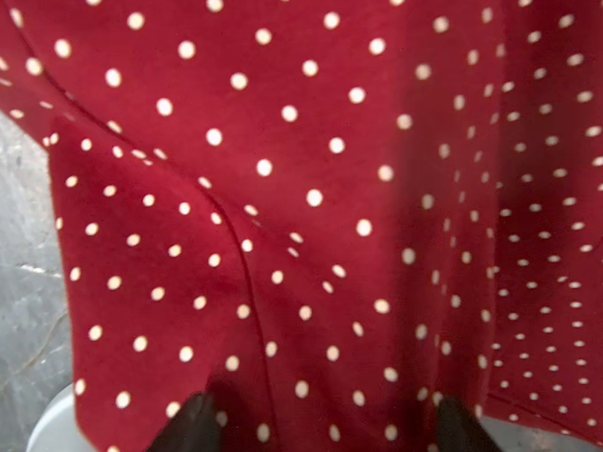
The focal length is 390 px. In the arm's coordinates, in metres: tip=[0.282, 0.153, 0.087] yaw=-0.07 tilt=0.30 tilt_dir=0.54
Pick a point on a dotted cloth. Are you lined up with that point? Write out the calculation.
Dotted cloth: pixel (410, 93)
Spot straight below the gripper: (332, 413)
Error right in the image ≈ 0.021 m
Error up in the image ≈ 0.071 m
Image right, in the arm's axes = (cos(yaw), sin(yaw)) = (cos(-0.07), sin(-0.07)) = (0.998, -0.070)
Image up, in the arm's axes = (-sin(yaw), cos(yaw)) = (0.070, 0.998)
Move = error right × image right + error up × image up = 0.021 × (0.998, -0.070) + 0.071 × (0.070, 0.998) = (0.026, 0.069) m
Target = tip + move = (0.282, 0.153) + (0.026, 0.069) = (0.308, 0.222) m
Distance to move = √(0.026² + 0.069²) = 0.074 m
Lined up (within 0.02 m)? 0.074 ≥ 0.02, so no
